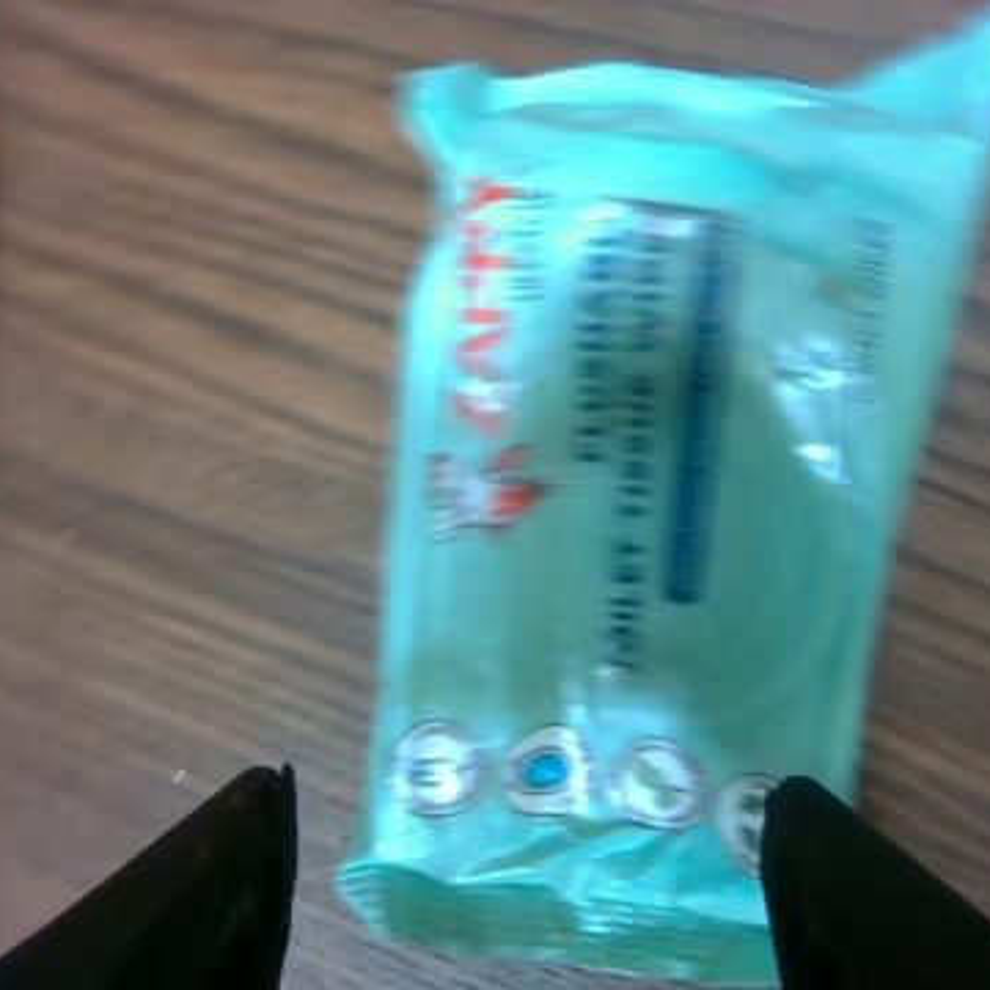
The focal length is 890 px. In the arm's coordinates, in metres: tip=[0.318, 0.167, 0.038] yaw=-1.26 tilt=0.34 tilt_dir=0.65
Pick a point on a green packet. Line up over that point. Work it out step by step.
Green packet: pixel (699, 257)
Spot straight below the gripper: (557, 734)
Error right in the image ≈ 0.017 m
Error up in the image ≈ 0.061 m
Image right, in the arm's axes = (cos(yaw), sin(yaw)) = (cos(-1.26), sin(-1.26)) = (0.306, -0.952)
Image up, in the arm's axes = (-sin(yaw), cos(yaw)) = (0.952, 0.306)
Move = error right × image right + error up × image up = 0.017 × (0.306, -0.952) + 0.061 × (0.952, 0.306) = (0.063, 0.002) m
Goal = tip + move = (0.318, 0.167) + (0.063, 0.002) = (0.381, 0.169) m
Length of the move = √(0.063² + 0.002²) = 0.063 m
Lined up to begin with (within 0.02 m)? 0.063 ≥ 0.02, so no
